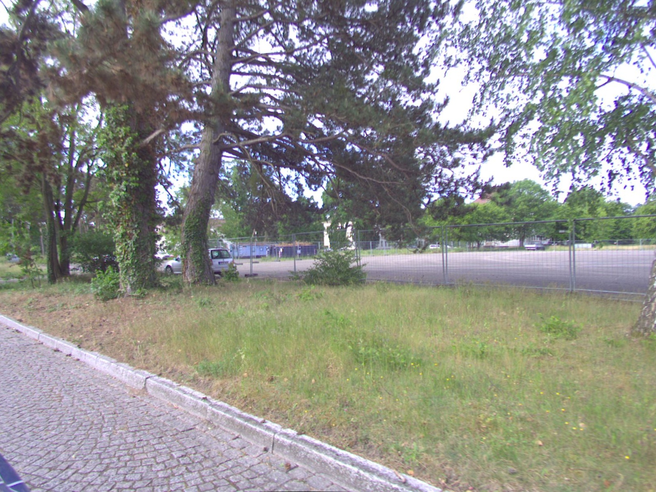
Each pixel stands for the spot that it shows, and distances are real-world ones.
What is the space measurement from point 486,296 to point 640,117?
4573 millimetres

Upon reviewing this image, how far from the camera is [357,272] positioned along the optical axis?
14.0 metres

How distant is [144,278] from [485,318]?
24.4 ft

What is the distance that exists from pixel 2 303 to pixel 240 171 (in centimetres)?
1170

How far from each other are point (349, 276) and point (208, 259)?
4.63 metres

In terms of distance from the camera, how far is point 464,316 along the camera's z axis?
23.4ft

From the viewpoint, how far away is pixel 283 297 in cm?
964

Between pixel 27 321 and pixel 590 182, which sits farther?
pixel 27 321

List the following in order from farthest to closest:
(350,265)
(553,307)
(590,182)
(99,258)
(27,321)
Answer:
1. (99,258)
2. (350,265)
3. (27,321)
4. (553,307)
5. (590,182)

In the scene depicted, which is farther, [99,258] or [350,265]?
[99,258]

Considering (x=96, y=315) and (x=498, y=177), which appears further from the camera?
(x=498, y=177)

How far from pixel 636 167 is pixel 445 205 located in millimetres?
4700

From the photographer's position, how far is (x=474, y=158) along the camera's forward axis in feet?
31.3

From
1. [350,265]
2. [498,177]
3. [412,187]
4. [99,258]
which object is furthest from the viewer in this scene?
[99,258]

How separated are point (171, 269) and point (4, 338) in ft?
42.0

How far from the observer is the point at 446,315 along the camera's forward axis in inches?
279

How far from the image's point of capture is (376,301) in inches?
339

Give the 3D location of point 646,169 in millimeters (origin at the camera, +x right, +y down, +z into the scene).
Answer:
(5438, -1268, 7307)

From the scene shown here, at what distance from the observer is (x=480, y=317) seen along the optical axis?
7.18m

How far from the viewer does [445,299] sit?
8.86m

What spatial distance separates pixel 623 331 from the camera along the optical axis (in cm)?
560

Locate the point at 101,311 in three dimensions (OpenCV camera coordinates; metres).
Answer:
(-4.56, 1.28, 7.98)

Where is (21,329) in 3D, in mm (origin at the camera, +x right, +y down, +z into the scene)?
(-6065, 1606, 7780)
